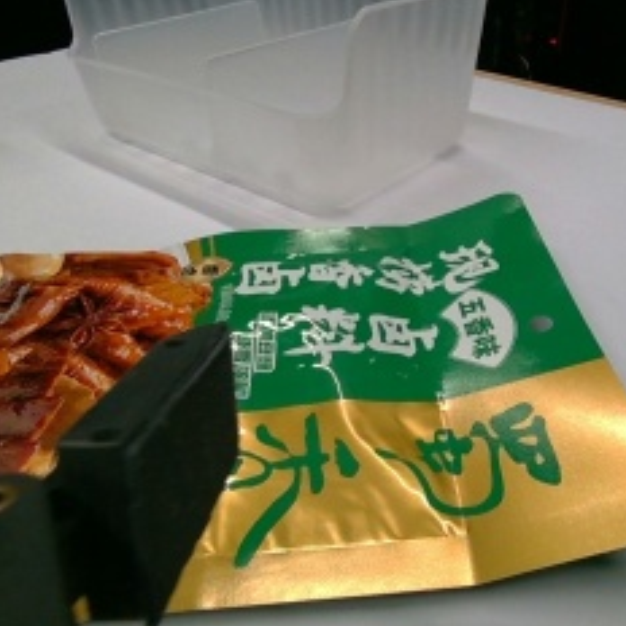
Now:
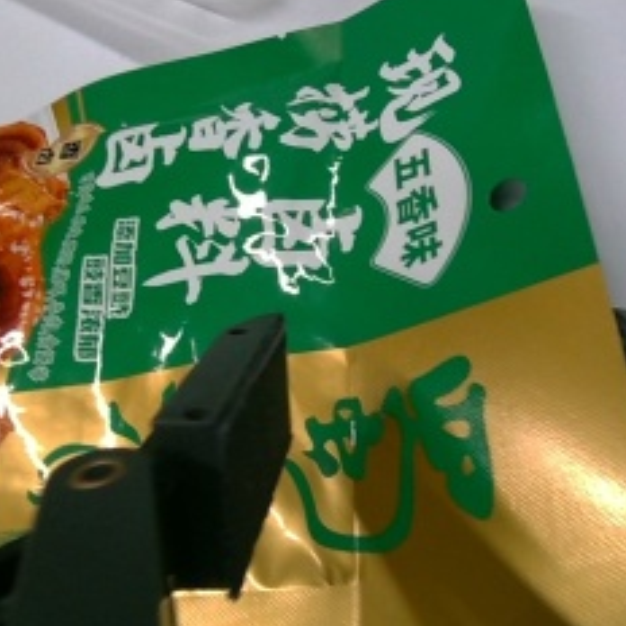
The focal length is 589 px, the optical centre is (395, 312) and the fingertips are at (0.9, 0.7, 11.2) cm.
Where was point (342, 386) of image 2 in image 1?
[440, 422]
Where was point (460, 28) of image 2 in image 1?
[494, 238]
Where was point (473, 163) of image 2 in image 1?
[515, 306]
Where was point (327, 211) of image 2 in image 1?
[412, 326]
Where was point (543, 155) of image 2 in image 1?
[560, 304]
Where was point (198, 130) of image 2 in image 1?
[314, 270]
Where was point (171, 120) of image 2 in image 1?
[289, 262]
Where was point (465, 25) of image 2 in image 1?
[497, 237]
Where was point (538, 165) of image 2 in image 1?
[557, 310]
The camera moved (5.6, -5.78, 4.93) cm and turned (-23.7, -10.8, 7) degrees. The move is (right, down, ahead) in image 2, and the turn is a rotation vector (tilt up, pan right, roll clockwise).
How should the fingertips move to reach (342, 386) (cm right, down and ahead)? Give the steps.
Match in image 1: (440, 422)
Lens distortion: small
Without the rotation = (440, 422) rotated by (23.7, 10.8, -7) degrees = (556, 160)
Disparity in y = 160 - 386 = -226 px
Pixels from centre = 160 - 312 = -152 px
Depth = (focal length · move down - pixels from centre · move ahead) / disparity = (589 · (-5.78) - (-152) · 4.93) / (-226) = (-3404.42 - (-749.36)) / (-226) = -2655.06 / (-226) = 11.7 cm
Right of the camera = (x - centre x) · depth / focal length = (342 - 395) · 11.7 / 589 = -1.1 cm
Down from the camera = (y - centre y) · depth / focal length = (386 - 312) · 11.7 / 589 = 1.5 cm
Offset = (right, down, depth) - fingertips = (-1.1, 1.5, 11.7) - (0.9, 0.7, 11.2) = (-2.0, 0.8, 0.5) cm
Would closing now pinch that exact spot? yes
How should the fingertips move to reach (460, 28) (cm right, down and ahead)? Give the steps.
Match in image 1: (494, 238)
Lens distortion: small
Without the rotation = (494, 238) rotated by (23.7, 10.8, -7) degrees = (613, -76)
Disparity in x = 613 - 460 = 153 px
Pixels from centre = 613 - 395 = 218 px
Depth = (focal length · move right - pixels from centre · move ahead) / disparity = (589 · 5.6 - 218 · 4.93) / 153 = (3298.4 - 1074.74) / 153 = 2223.66 / 153 = 14.5 cm
Right of the camera = (x - centre x) · depth / focal length = (460 - 395) · 14.5 / 589 = 1.6 cm
Down from the camera = (y - centre y) · depth / focal length = (28 - 312) · 14.5 / 589 = -7.0 cm
Offset = (right, down, depth) - fingertips = (1.6, -7.0, 14.5) - (0.9, 0.7, 11.2) = (0.7, -7.7, 3.3) cm
Would closing now pinch that exact spot? no
